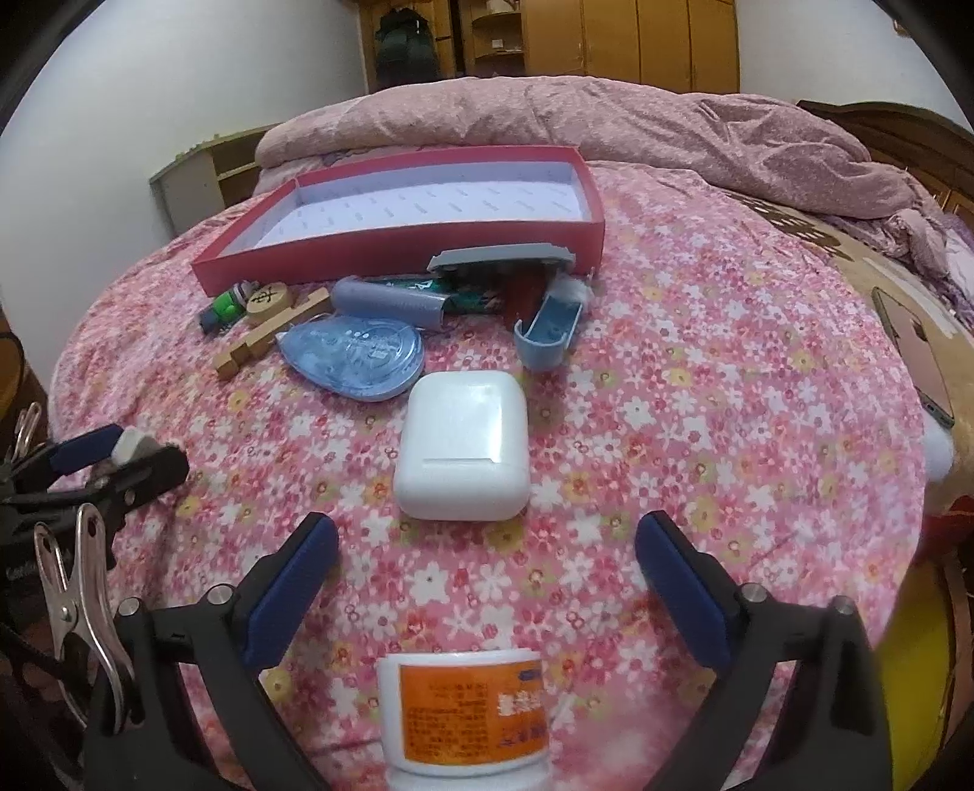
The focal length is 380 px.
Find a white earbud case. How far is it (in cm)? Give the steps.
Pixel: (460, 447)
Opposite edges: (400, 446), (528, 446)
Apparent span = 528 - 400 = 128 px
True span ~ 4.0 cm
Distance from the camera = focal length * true span / apparent span = 380 * 4.0 / 128 = 11.9 cm
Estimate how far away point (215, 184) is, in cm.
93.7
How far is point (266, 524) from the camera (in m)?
0.12
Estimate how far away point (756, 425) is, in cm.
12.4
